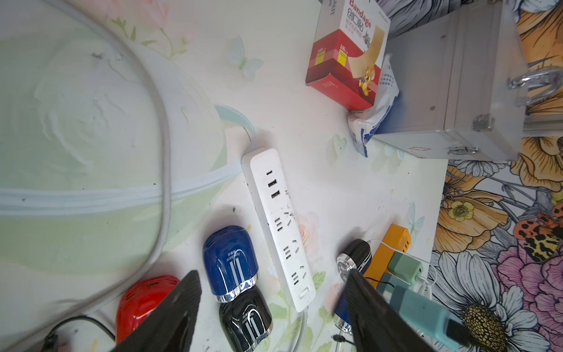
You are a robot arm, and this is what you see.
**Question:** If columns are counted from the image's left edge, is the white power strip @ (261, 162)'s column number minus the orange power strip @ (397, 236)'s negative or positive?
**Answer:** negative

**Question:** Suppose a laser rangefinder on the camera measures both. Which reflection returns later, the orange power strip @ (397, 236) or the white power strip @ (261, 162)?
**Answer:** the orange power strip

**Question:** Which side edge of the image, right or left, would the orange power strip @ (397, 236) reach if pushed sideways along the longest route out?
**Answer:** left

